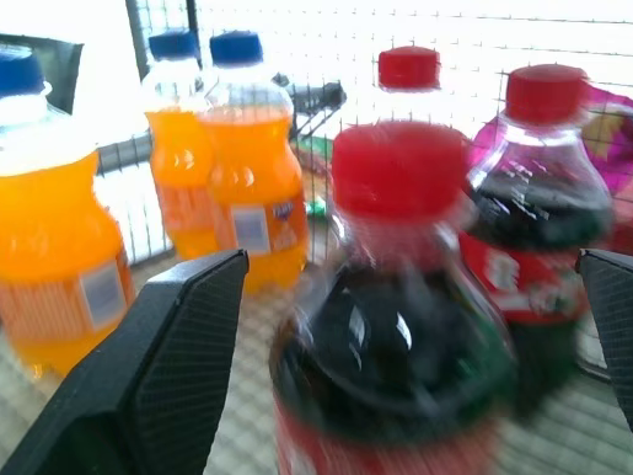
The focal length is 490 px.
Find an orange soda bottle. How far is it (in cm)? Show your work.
Position in the image: (246, 119)
Opposite edges: (235, 33), (269, 283)
Apparent size = √((269 - 235)² + (283 - 33)²) = 252 px
Physical size ≈ 15.2 cm
Distance from the camera = focal length × physical size / apparent size = 490 × 15.2 / 252 = 29.6 cm
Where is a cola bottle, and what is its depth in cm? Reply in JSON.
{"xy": [538, 193], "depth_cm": 18.6}
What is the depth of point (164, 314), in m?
0.069
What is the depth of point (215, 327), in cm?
8.1
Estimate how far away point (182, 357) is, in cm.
6.9
